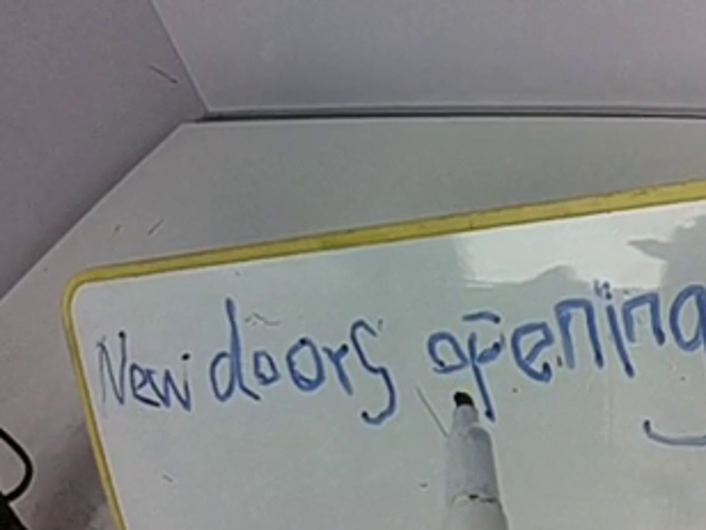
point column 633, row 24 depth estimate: 0.61 m
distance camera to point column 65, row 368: 0.67 m
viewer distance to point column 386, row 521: 0.28 m
